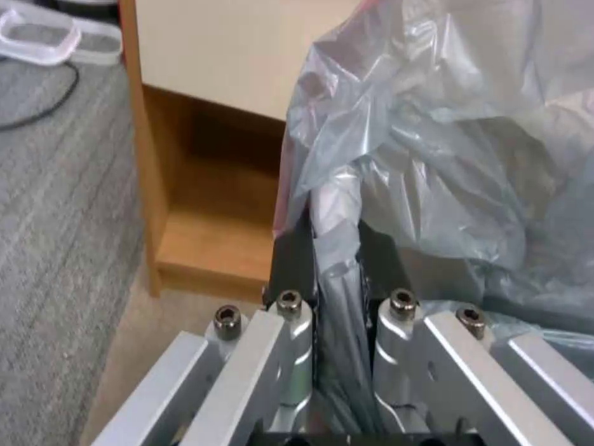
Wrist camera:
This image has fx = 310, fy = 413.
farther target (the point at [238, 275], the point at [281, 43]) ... The point at [238, 275].
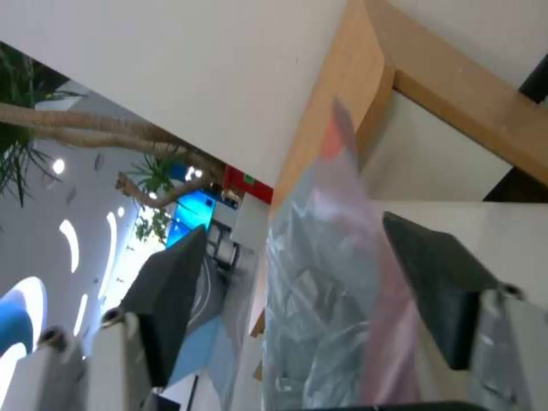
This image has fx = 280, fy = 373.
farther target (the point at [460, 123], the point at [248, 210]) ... The point at [248, 210].
